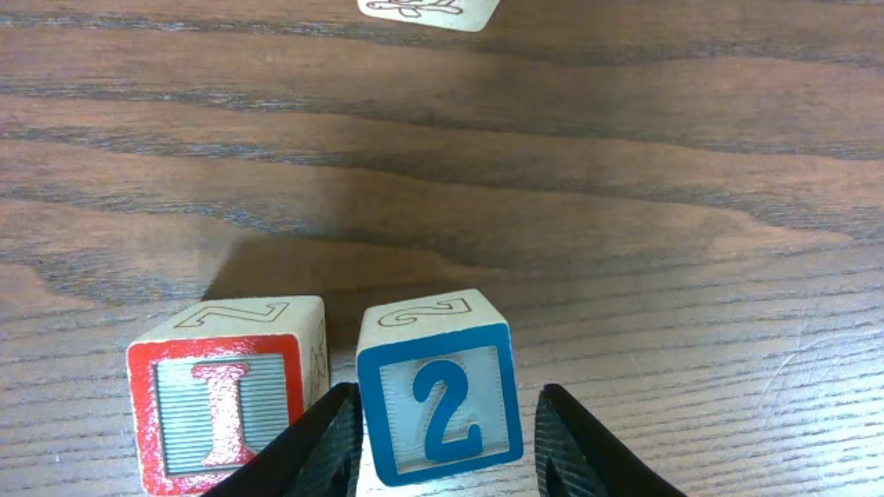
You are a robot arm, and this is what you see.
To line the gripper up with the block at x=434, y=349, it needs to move 0.1 cm to the left.
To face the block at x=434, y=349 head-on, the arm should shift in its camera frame up.
